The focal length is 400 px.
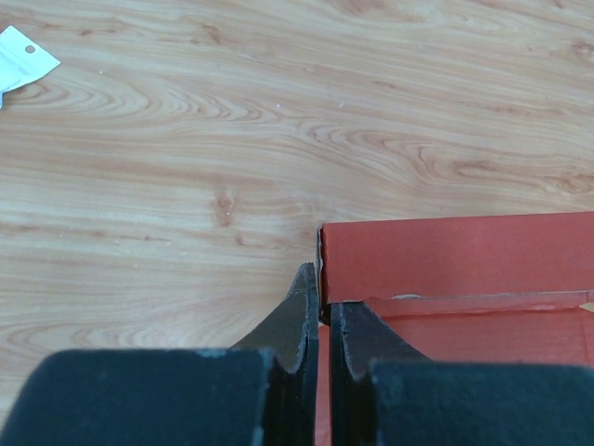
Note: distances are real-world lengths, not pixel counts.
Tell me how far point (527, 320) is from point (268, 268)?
0.22 metres

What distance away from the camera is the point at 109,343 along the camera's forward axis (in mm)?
324

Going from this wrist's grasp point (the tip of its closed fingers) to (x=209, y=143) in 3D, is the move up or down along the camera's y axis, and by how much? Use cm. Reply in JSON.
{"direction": "up", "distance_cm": 9.2}

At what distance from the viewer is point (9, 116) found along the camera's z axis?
0.36 meters

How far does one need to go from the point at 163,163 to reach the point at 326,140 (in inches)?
5.99

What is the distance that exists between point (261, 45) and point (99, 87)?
0.16 meters

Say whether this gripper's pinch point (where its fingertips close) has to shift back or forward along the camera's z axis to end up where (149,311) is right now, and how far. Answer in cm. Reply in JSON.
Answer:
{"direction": "forward", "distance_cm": 18.5}

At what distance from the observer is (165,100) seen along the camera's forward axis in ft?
1.25

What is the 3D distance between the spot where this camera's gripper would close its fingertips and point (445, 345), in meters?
0.07

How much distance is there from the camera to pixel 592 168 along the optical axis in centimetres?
43.8

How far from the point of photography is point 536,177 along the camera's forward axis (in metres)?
0.42

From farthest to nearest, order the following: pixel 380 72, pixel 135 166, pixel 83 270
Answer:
pixel 380 72
pixel 135 166
pixel 83 270

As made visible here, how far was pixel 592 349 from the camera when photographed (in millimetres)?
167

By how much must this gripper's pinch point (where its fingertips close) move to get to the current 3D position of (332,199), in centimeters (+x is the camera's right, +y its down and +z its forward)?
(2.4, -4.1, 23.2)

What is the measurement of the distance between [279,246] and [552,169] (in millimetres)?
321

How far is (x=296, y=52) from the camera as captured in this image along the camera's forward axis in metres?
0.41

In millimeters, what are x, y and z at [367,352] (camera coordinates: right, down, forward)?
(13, 24, 74)

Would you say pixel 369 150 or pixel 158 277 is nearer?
pixel 158 277

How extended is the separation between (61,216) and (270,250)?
0.17 metres

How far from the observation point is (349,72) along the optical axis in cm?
41.9

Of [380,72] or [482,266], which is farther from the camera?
[380,72]

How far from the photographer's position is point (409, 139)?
410 millimetres

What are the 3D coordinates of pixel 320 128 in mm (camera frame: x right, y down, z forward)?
(24, -93, 398)

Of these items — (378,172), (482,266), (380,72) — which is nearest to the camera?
(482,266)

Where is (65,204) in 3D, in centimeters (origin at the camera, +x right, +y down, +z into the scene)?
(-19.0, -1.5, 34.5)

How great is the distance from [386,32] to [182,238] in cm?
31.2

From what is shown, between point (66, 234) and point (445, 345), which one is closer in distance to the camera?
point (445, 345)
